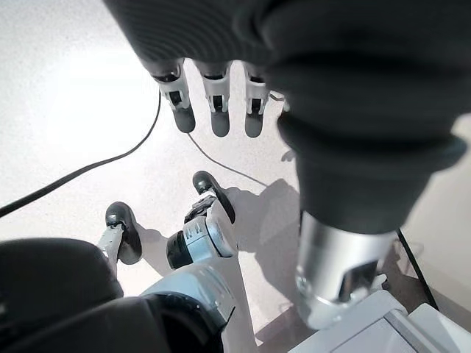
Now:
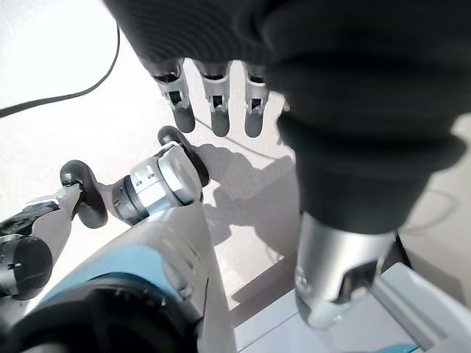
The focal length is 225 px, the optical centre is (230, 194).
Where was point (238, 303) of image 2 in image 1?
[261, 342]
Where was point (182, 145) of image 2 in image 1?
[214, 189]
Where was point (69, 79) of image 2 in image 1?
[120, 134]
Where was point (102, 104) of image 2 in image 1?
[146, 154]
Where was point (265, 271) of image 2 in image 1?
[288, 309]
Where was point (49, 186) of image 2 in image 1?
[94, 225]
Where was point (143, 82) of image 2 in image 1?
[182, 136]
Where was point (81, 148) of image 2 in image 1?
[123, 189]
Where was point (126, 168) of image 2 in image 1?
[162, 208]
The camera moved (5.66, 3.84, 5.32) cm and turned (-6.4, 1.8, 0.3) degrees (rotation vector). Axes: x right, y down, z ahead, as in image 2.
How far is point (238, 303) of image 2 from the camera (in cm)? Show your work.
Match in image 1: (261, 342)
Lens distortion: small
Corrected for the turn = (261, 342) rotated by (6.4, -1.8, -0.3) degrees = (253, 308)
Shift in x = 253 − 238 = 15 px
Pixels from centre = 253 − 230 = 23 px
Depth = (focal length × move right − pixels from centre × move ahead) / shift = (225 × 5.66 − 23 × 5.32) / 15 = (1273.5 − 122.36) / 15 = 1151.14 / 15 = 76.7 cm
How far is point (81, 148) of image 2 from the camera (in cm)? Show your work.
Match in image 1: (123, 189)
Lens distortion: small
Corrected for the turn = (123, 189) rotated by (6.4, -1.8, -0.3) degrees = (113, 164)
Shift in x = 113 − 81 = 32 px
Pixels from centre = 113 − 230 = -117 px
Depth = (focal length × move right − pixels from centre × move ahead) / shift = (225 × 5.66 − (-117) × 5.32) / 32 = (1273.5 − (-622.44)) / 32 = 1895.94 / 32 = 59.2 cm
